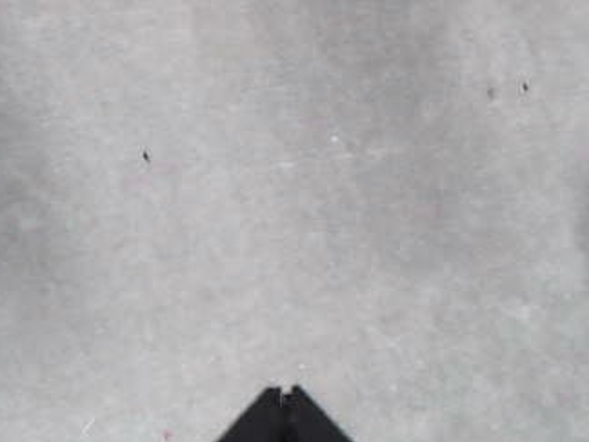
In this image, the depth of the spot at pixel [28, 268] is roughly 30.5 centimeters.
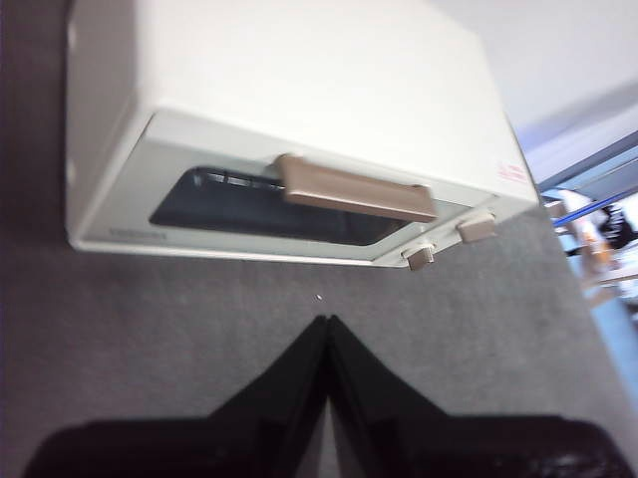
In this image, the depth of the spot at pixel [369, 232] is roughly 43.3 centimeters.
